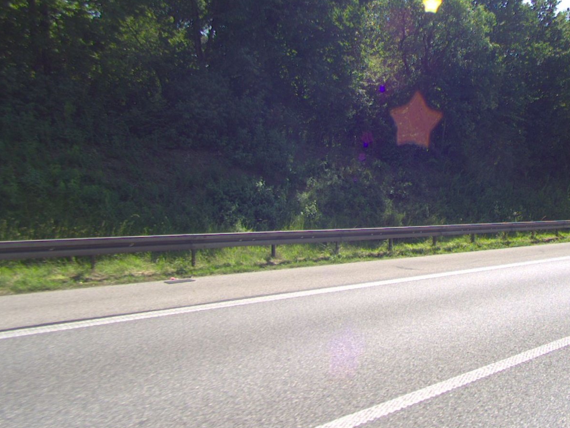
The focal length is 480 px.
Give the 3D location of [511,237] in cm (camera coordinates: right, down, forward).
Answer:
(997, 102, 1995)

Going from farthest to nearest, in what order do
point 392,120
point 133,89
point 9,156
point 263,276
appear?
1. point 392,120
2. point 133,89
3. point 9,156
4. point 263,276

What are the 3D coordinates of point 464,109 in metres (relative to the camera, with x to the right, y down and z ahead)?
(9.52, -5.35, 24.21)

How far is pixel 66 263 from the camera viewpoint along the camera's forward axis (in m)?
11.7

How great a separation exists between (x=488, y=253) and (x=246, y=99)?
1167 cm

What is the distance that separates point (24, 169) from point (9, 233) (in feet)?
10.3

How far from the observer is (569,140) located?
32548 mm

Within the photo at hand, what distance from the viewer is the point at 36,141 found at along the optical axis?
15506 mm

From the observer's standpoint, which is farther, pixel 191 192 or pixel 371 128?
pixel 371 128

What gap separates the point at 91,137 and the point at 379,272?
37.2ft

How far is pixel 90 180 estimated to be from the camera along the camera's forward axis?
1495 cm

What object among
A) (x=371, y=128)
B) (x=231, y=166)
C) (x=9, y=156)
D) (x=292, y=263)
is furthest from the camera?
(x=371, y=128)

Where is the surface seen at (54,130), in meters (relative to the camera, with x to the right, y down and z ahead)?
(-7.20, -2.54, 16.05)

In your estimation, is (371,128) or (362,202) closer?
(362,202)

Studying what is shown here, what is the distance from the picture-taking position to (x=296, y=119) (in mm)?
21356

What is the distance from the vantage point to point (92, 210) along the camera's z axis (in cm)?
1363

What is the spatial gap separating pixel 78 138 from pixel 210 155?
450cm

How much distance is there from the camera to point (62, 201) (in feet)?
44.5

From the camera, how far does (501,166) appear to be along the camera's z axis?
2817 centimetres

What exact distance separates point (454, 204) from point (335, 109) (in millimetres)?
7378

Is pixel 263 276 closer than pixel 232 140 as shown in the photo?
Yes

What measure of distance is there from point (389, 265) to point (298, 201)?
23.3 ft

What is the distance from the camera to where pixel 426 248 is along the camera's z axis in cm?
1386
